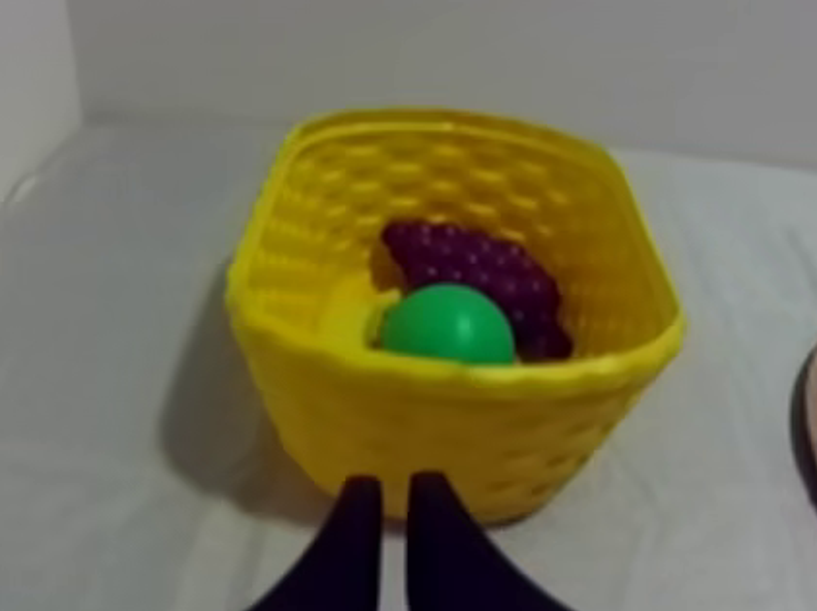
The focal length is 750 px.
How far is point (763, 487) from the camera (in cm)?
34.0
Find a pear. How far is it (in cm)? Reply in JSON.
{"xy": [447, 322], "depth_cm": 36.0}
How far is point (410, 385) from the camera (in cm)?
26.2
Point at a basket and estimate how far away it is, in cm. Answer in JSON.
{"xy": [464, 429], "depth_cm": 27.8}
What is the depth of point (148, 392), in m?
0.407
